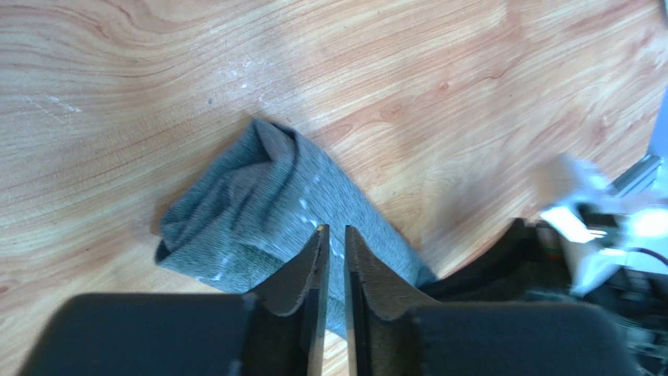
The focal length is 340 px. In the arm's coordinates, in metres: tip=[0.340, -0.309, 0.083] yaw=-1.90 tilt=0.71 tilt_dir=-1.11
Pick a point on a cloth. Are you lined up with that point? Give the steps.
Cloth: at (272, 191)
Going straight down, the gripper lands at: (291, 195)
Gap right in the picture ≈ -0.010 m
Gap up in the picture ≈ 0.003 m
Picture right, in the arm's axes = (cos(yaw), sin(yaw)) = (cos(-1.90), sin(-1.90)) = (-0.323, -0.946)
Picture up, in the arm's axes = (-sin(yaw), cos(yaw)) = (0.946, -0.323)
Move = gap right · picture right + gap up · picture up = -0.010 · (-0.323, -0.946) + 0.003 · (0.946, -0.323) = (0.006, 0.008) m
New position = tip + move = (0.340, -0.309) + (0.006, 0.008) = (0.346, -0.301) m
Length of the move = √(0.006² + 0.008²) = 0.010 m
Lined up (within 0.02 m)? 0.010 < 0.02, so yes
